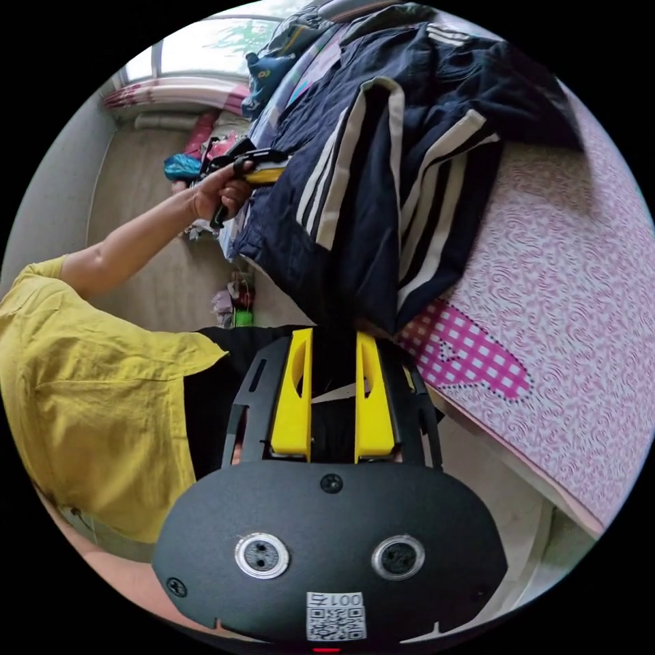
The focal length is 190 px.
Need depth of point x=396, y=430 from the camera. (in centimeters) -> 6.4 cm.
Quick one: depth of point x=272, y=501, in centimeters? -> 3.9 cm.
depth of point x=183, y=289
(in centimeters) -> 244.2 cm.
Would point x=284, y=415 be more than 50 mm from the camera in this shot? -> Yes.
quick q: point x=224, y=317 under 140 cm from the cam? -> No.
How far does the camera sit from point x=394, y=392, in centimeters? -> 7.8 cm.
